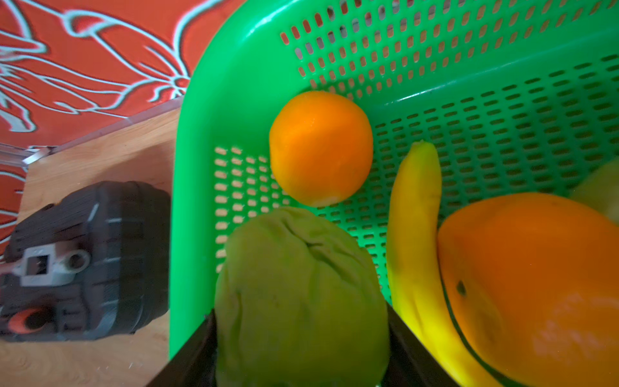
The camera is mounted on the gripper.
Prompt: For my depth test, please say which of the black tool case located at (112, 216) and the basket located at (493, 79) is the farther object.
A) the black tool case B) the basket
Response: A

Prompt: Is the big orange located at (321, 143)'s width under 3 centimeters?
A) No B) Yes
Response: A

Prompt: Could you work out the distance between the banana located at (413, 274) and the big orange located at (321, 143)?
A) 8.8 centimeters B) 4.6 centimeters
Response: A

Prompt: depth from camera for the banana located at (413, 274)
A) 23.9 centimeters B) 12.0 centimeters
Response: B

